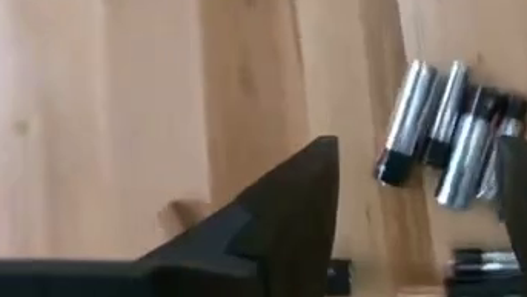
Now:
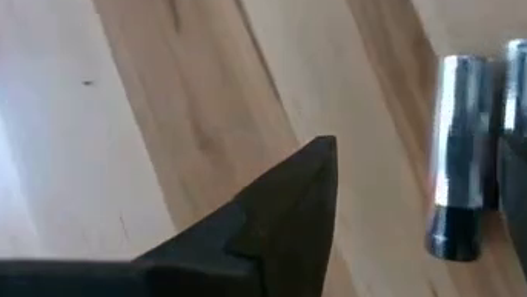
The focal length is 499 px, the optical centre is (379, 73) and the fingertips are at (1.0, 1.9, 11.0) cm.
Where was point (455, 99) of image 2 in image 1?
[412, 90]
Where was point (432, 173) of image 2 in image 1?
[388, 130]
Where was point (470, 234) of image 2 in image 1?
[403, 171]
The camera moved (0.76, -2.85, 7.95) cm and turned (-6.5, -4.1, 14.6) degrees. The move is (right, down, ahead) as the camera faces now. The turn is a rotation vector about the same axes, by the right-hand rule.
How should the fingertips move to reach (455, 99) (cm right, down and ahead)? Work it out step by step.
Match in image 1: (412, 90)
Lens distortion: small
With the camera's turn undone = (412, 90) rotated by (6.5, 4.1, -14.6) degrees = (444, 20)
Disparity in y = 20 - 99 = -79 px
Pixels from centre = 20 - 73 = -53 px
Depth = (focal length · move down - pixels from centre · move ahead) / disparity = (499 · (-2.85) - (-53) · 7.95) / (-79) = (-1422.15 - (-421.35)) / (-79) = -1000.8 / (-79) = 12.7 cm
Right of the camera = (x - centre x) · depth / focal length = (455 - 379) · 12.7 / 499 = 1.9 cm
Down from the camera = (y - centre y) · depth / focal length = (99 - 73) · 12.7 / 499 = 0.7 cm
From the fingertips = (right, down, depth) - fingertips = (1.9, 0.7, 12.7) - (1.0, 1.9, 11.0) = (0.9, -1.2, 1.7) cm
Is that point where the fingertips would close? no
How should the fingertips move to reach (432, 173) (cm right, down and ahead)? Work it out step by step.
Match in image 1: (388, 130)
Lens distortion: small
With the camera's turn undone = (388, 130) rotated by (6.5, 4.1, -14.6) degrees = (430, 65)
Disparity in y = 65 - 173 = -108 px
Pixels from centre = 65 - 73 = -8 px
Depth = (focal length · move down - pixels from centre · move ahead) / disparity = (499 · (-2.85) - (-8) · 7.95) / (-108) = (-1422.15 - (-63.6)) / (-108) = -1358.55 / (-108) = 12.6 cm
Right of the camera = (x - centre x) · depth / focal length = (432 - 379) · 12.6 / 499 = 1.3 cm
Down from the camera = (y - centre y) · depth / focal length = (173 - 73) · 12.6 / 499 = 2.5 cm
From the fingertips = (right, down, depth) - fingertips = (1.3, 2.5, 12.6) - (1.0, 1.9, 11.0) = (0.3, 0.6, 1.6) cm
Is that point where the fingertips would close? maybe
